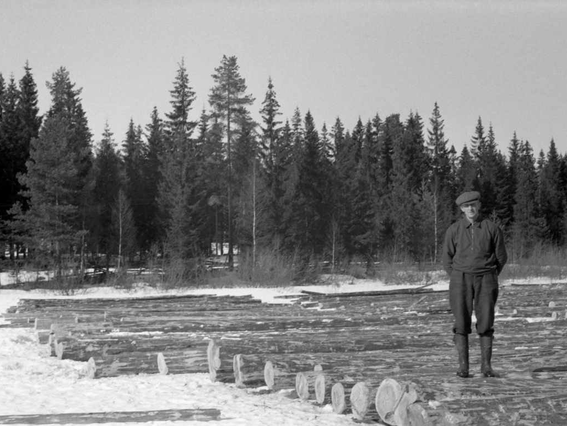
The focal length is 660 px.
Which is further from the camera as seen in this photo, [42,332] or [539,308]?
[539,308]

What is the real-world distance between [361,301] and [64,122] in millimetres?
24424

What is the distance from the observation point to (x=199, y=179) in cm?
4097

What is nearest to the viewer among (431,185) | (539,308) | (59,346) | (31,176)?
(59,346)

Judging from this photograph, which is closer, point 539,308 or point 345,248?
point 539,308

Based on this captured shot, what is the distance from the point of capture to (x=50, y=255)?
109 feet

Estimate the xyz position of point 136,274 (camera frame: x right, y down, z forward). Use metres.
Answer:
(-7.07, 2.96, 32.15)

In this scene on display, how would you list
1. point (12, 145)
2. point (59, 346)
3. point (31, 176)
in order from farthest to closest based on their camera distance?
point (12, 145) → point (31, 176) → point (59, 346)

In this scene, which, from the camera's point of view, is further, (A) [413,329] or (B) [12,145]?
(B) [12,145]

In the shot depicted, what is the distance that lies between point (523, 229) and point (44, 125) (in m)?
39.5

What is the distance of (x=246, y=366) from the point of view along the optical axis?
7632 mm

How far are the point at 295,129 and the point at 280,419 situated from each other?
55996mm

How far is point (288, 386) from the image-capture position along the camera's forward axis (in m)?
7.18

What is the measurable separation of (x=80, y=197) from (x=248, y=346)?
1276 inches

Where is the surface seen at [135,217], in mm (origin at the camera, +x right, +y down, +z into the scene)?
(-10617, 297, 48065)

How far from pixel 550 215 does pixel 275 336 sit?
55.7m

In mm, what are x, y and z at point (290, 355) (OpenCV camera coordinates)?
(91, 1792, 8352)

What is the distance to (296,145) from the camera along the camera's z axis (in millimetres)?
51461

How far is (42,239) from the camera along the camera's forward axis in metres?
33.3

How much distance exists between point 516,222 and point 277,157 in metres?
23.3

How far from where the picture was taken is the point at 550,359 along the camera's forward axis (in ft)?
25.5

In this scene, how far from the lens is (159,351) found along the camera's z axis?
30.4 feet

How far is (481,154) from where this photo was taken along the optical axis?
224ft
